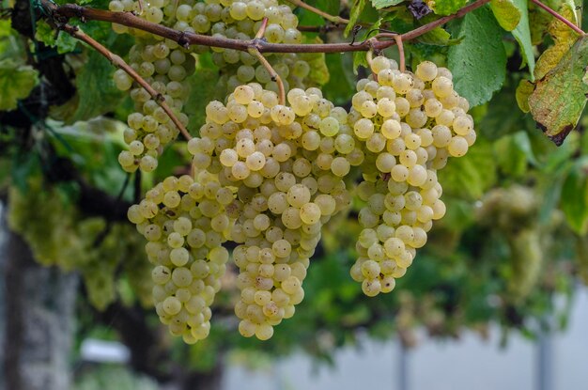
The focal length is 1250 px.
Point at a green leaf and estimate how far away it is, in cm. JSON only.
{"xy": [478, 57], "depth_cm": 89.8}
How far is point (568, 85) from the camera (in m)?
0.86
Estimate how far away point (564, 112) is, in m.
0.86
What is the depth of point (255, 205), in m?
0.81
